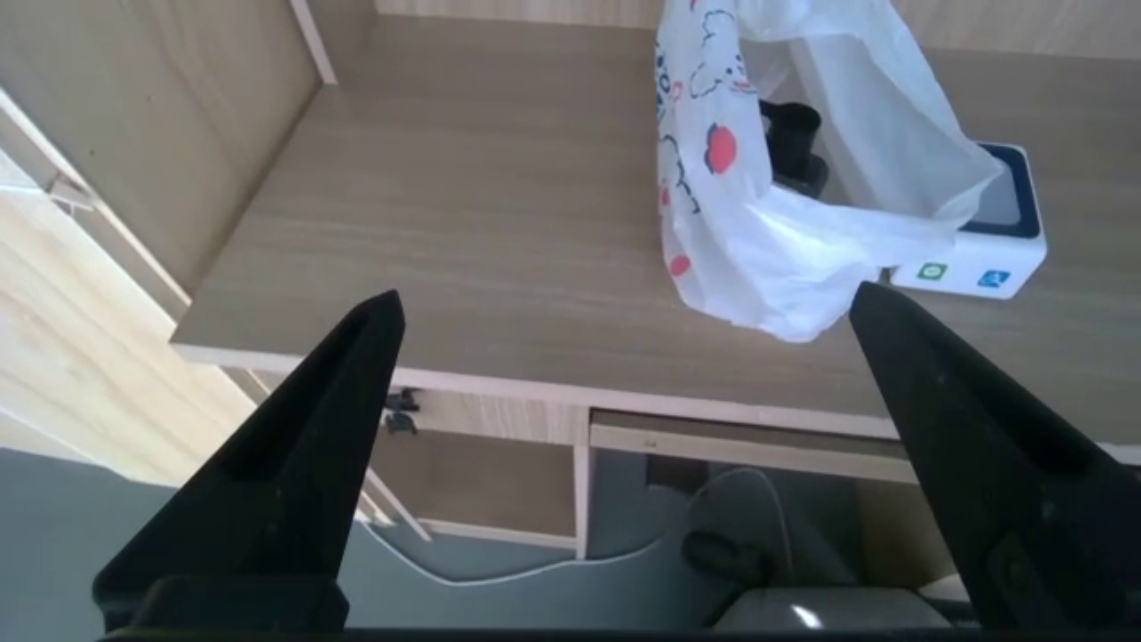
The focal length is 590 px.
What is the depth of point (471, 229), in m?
0.51
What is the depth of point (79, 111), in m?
0.38
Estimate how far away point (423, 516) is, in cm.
95.5
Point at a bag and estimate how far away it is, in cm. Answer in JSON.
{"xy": [749, 197], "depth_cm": 32.2}
